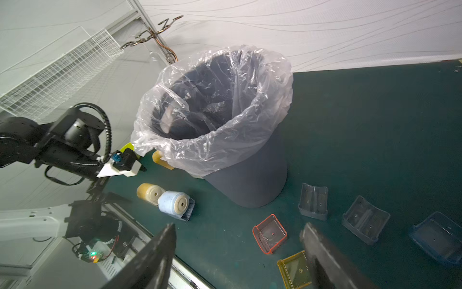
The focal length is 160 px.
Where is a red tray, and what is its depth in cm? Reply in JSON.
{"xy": [269, 233], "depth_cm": 37.5}
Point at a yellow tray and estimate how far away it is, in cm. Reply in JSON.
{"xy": [293, 273], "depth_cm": 31.8}
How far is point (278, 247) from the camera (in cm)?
35.3
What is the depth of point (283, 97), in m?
0.242
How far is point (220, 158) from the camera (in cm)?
22.4
